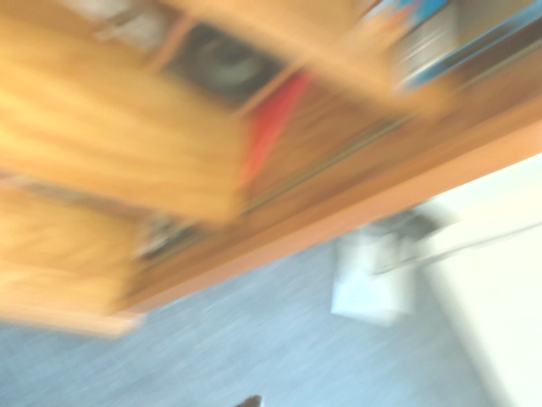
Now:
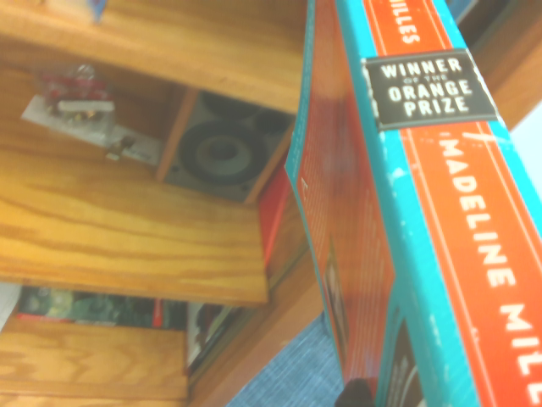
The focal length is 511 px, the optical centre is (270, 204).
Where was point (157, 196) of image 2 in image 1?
[144, 90]
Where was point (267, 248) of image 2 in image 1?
[249, 169]
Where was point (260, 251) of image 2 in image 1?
[241, 169]
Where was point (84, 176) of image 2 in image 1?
[67, 53]
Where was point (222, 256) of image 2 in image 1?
[202, 169]
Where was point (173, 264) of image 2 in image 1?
[150, 170]
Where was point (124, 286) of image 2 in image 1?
[97, 186]
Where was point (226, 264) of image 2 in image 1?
[205, 178]
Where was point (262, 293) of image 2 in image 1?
[235, 215]
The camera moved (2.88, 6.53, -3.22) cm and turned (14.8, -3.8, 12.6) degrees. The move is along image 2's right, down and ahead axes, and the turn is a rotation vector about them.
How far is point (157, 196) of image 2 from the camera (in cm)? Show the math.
Match in image 1: (144, 90)
Lens distortion: small
Without the rotation = (144, 90) rotated by (-14.8, 3.8, -12.6) degrees = (174, 249)
Parallax in y = 249 - 196 = 53 px
Pixels from centre = 249 - 204 = 45 px
Depth = (focal length * move down - pixels from centre * move ahead) / parallax = (511 * 6.53 - 45 * (-3.22)) / 53 = (3336.83 - (-144.9)) / 53 = 3481.73 / 53 = 65.7 cm
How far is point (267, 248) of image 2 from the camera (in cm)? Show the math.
Match in image 1: (249, 169)
Lens distortion: small
Without the rotation = (249, 169) rotated by (-14.8, 3.8, -12.6) degrees = (290, 303)
Parallax in y = 303 - 248 = 55 px
Pixels from centre = 303 - 204 = 99 px
Depth = (focal length * move down - pixels from centre * move ahead) / parallax = (511 * 6.53 - 99 * (-3.22)) / 55 = (3336.83 - (-318.78)) / 55 = 3655.61 / 55 = 66.5 cm
